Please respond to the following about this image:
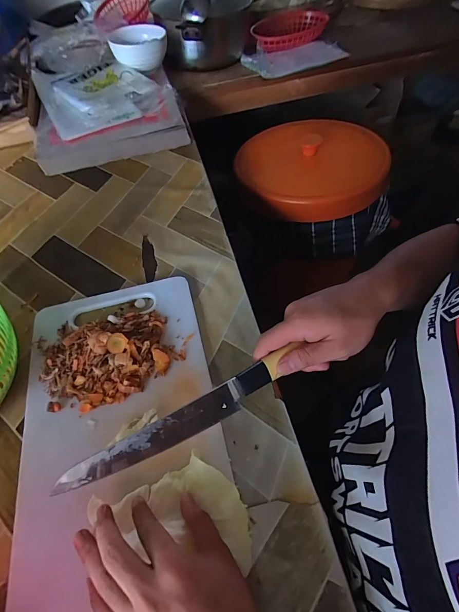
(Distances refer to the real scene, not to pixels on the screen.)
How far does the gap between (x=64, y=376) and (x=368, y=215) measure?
630 mm

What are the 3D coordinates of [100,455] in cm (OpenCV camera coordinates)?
(-10.7, 12.4, 27.9)

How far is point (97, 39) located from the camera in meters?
0.770

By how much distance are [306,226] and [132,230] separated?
0.349 metres

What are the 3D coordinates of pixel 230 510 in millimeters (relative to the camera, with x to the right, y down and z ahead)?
(1, 172, 284)

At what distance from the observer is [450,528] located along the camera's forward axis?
181mm

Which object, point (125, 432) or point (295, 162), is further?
point (295, 162)

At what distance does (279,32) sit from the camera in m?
0.905

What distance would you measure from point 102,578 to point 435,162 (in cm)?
164.4

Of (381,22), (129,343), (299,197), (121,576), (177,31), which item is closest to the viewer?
(121,576)

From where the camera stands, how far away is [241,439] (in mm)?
340

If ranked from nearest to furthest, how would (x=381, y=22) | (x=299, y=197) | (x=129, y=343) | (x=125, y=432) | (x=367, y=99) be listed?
1. (x=125, y=432)
2. (x=129, y=343)
3. (x=299, y=197)
4. (x=381, y=22)
5. (x=367, y=99)

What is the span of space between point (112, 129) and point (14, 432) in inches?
21.48

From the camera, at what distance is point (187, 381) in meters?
0.370

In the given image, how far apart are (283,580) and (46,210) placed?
23.37 inches

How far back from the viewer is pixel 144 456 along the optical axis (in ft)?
0.963

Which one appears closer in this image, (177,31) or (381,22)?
(177,31)

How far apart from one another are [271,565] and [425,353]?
0.698ft

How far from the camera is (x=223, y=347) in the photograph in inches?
15.79

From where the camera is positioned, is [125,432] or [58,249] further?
[58,249]

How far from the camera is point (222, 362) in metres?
0.390

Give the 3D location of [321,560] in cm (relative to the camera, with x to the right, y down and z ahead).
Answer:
(7.6, 21.1, 28.0)

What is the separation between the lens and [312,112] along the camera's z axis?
1.096 m
